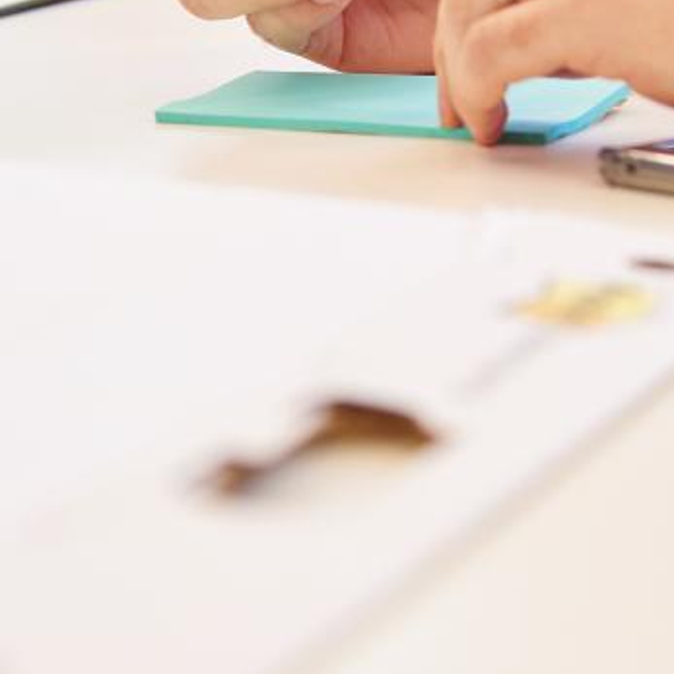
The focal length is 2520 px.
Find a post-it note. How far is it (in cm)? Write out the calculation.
Location: (389, 103)
Edges: (164, 107), (618, 103)
Span in the image = sqrt((618 - 164)^2 + (107 - 103)^2) = 454 px
Real span: about 13.1 cm
Distance = focal length * real span / span in the image = 2520 * 13.1 / 454 = 72.7 cm
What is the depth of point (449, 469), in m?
0.494
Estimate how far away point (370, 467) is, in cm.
49.6
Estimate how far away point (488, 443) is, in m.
0.502
